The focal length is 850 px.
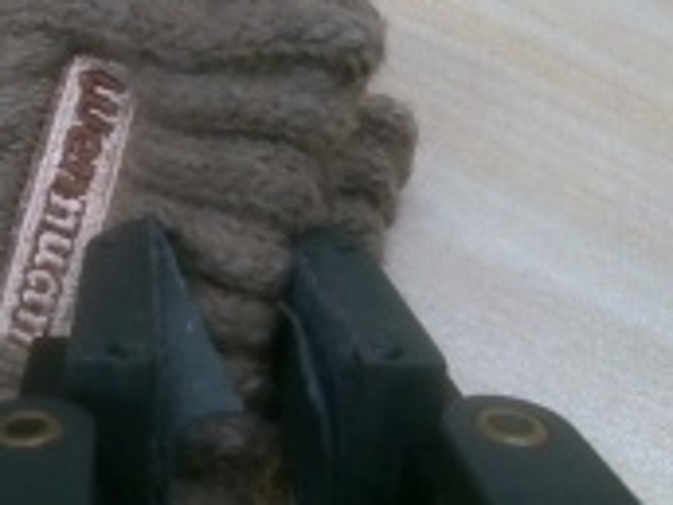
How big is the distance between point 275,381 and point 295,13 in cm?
4.0

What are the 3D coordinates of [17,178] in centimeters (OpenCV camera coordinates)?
(-3.6, -0.9, 9.3)

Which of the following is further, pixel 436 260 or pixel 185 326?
pixel 436 260

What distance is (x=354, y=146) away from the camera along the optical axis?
103 mm

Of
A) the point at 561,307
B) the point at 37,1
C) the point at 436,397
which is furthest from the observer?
the point at 561,307

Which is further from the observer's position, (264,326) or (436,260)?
(436,260)

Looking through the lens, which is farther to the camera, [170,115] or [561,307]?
[561,307]

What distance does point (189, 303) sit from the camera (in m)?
0.09

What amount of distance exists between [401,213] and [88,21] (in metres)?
0.06

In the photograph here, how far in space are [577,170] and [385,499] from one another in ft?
0.27

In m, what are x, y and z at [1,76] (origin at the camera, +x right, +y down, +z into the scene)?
(-0.041, -0.022, 0.099)

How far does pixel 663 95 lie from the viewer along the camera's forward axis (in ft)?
0.49

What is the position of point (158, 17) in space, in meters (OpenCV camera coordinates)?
(-0.020, -0.027, 0.094)

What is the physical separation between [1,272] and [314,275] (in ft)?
0.12

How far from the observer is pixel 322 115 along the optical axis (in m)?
0.09

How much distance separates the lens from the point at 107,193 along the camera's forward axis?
0.09 meters

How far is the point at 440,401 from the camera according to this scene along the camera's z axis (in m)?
0.08

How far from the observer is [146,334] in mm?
74

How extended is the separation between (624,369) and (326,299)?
0.222 ft

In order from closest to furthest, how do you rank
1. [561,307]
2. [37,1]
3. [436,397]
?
1. [436,397]
2. [37,1]
3. [561,307]

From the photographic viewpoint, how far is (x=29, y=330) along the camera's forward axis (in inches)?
3.54

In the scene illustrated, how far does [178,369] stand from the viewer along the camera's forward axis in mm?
83
